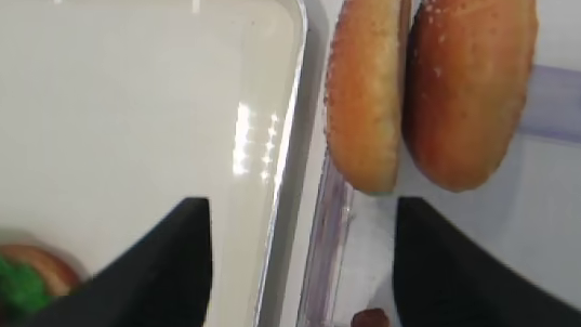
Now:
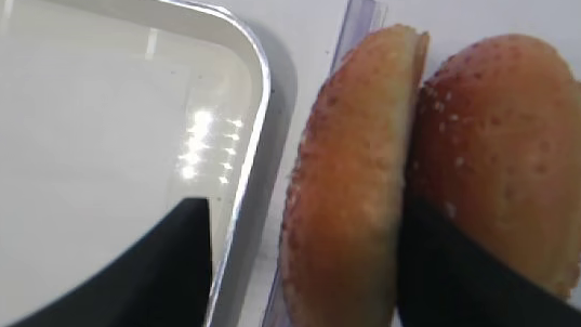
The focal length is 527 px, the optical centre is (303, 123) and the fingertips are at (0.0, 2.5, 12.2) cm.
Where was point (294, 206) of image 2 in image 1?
[331, 77]
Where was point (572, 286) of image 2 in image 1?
[522, 108]
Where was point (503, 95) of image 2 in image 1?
out of view
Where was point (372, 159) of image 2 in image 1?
[378, 31]
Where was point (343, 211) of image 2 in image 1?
[361, 67]
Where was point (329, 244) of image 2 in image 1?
[354, 91]
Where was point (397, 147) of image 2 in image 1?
[393, 21]
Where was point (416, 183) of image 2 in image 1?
[415, 63]
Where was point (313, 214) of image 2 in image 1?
[342, 76]
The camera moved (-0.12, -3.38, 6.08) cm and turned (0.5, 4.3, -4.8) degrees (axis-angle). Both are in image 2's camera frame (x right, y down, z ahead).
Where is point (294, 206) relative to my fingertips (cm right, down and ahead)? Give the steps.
Same point in image 1: (331, 77)
Lens distortion: small
Without the rotation = (331, 77) rotated by (-0.5, -4.3, 4.8) degrees = (295, 83)
Parallax in y = 83 - 206 = -123 px
Pixels from centre = 83 - 123 = -40 px
Depth = (focal length * move down - pixels from centre * move ahead) / parallax = (527 * (-3.38) - (-40) * 6.08) / (-123) = (-1781.26 - (-243.2)) / (-123) = -1538.06 / (-123) = 12.5 cm
Right of the camera = (x - centre x) * depth / focal length = (294 - 303) * 12.5 / 527 = -0.2 cm
Down from the camera = (y - centre y) * depth / focal length = (206 - 123) * 12.5 / 527 = 2.0 cm
Offset = (right, down, depth) - fingertips = (-0.2, 2.0, 12.5) - (0.0, 2.5, 12.2) = (-0.2, -0.5, 0.3) cm
Between the fingers? yes
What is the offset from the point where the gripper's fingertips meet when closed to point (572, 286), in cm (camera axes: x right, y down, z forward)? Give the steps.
Same point in image 1: (522, 108)
Lens distortion: small
Without the rotation = (522, 108) rotated by (-0.5, -4.3, 4.8) degrees = (477, 129)
Parallax in y = 129 - 286 = -157 px
Pixels from centre = 129 - 123 = 6 px
Depth = (focal length * move down - pixels from centre * move ahead) / parallax = (527 * (-3.38) - 6 * 6.08) / (-157) = (-1781.26 - 36.48) / (-157) = -1817.74 / (-157) = 11.6 cm
Right of the camera = (x - centre x) * depth / focal length = (572 - 303) * 11.6 / 527 = 5.9 cm
Down from the camera = (y - centre y) * depth / focal length = (286 - 123) * 11.6 / 527 = 3.6 cm
Offset = (right, down, depth) - fingertips = (5.9, 3.6, 11.6) - (0.0, 2.5, 12.2) = (5.9, 1.1, -0.6) cm
Between the fingers? no
